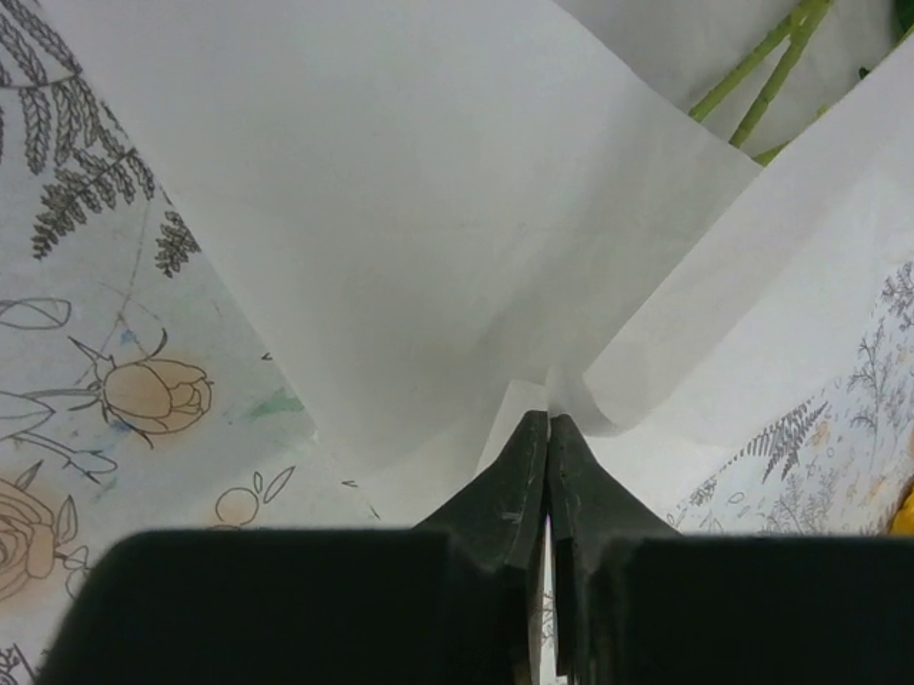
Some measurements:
Operator: Is the gripper to the left of the stem at x=753, y=117 in the image? Write 1 for yes and 0 for no.
Robot: 1
Operator: What's the remaining forward stroke to the stem at x=753, y=117?
Robot: 12.2 cm.
